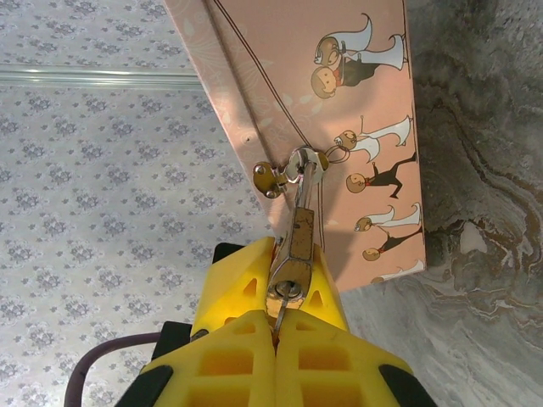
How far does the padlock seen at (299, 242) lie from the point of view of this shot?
4.2 inches.

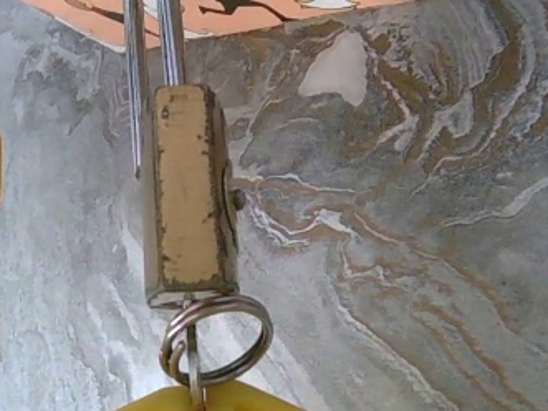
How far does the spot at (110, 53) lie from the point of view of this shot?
9.7 inches.

